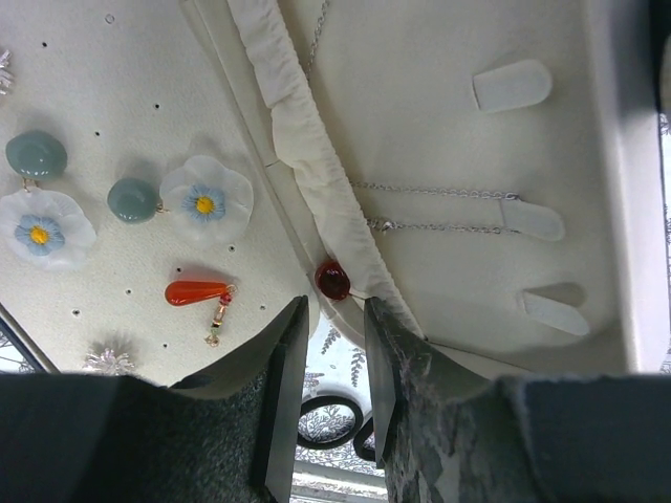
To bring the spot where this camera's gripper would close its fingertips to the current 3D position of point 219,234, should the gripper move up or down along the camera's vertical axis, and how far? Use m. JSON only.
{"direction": "up", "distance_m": 0.026}

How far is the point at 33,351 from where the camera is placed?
0.502ft

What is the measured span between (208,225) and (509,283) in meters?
0.10

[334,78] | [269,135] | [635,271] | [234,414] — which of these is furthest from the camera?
[269,135]

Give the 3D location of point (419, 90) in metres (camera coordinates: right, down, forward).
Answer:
(0.018, -0.037, 0.090)

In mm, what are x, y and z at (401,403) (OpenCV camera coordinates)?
(10, 25, 68)

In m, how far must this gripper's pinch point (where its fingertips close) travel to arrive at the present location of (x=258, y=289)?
0.03

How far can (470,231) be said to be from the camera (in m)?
0.10

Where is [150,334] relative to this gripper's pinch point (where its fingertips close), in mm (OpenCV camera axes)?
(-71, 11, 6)

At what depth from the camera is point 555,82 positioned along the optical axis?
6.8 centimetres

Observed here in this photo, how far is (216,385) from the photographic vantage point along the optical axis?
0.241ft

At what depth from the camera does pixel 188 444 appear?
44 millimetres

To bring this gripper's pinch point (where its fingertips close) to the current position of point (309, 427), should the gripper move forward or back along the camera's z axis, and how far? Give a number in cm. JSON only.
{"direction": "forward", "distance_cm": 7.5}

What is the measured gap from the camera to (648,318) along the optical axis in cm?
7.8

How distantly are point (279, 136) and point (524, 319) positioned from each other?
0.292ft

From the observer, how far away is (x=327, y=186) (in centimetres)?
13.0

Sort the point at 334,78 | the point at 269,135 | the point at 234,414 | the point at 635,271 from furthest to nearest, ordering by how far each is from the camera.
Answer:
the point at 269,135
the point at 334,78
the point at 635,271
the point at 234,414

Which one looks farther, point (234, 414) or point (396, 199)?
point (396, 199)

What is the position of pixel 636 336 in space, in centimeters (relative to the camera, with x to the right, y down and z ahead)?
(5.8, 1.6, 8.0)

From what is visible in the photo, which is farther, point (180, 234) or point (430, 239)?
point (180, 234)

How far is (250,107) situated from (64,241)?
0.07 metres

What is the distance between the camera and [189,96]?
127 millimetres

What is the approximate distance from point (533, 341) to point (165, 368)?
0.440 feet

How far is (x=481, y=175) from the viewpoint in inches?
3.55

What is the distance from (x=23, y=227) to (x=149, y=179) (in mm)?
42

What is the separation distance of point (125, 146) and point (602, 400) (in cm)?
13.9

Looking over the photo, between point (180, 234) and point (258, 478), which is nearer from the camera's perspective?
point (258, 478)
